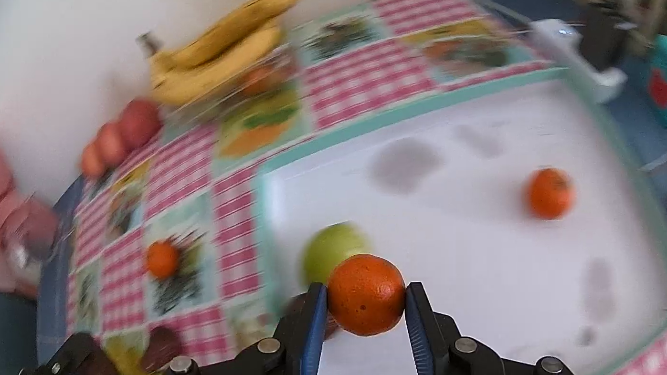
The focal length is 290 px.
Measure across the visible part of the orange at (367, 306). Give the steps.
True size: about 3.6 cm
Endpoints: (364, 253), (369, 336)
Apparent size = sqrt((369 - 364)^2 + (336 - 253)^2) = 83 px
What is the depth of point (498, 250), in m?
0.19
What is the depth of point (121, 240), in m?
0.29
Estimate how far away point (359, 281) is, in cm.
11.6
